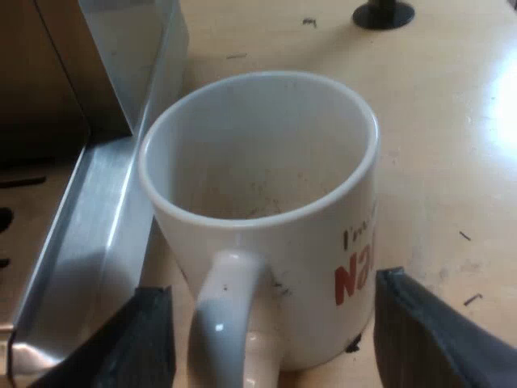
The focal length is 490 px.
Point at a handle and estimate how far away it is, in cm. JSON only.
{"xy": [236, 275], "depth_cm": 14.3}
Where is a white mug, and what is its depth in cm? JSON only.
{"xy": [257, 166], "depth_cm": 21.9}
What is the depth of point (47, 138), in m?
0.246
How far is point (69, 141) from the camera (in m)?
0.242
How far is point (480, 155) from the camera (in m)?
0.282
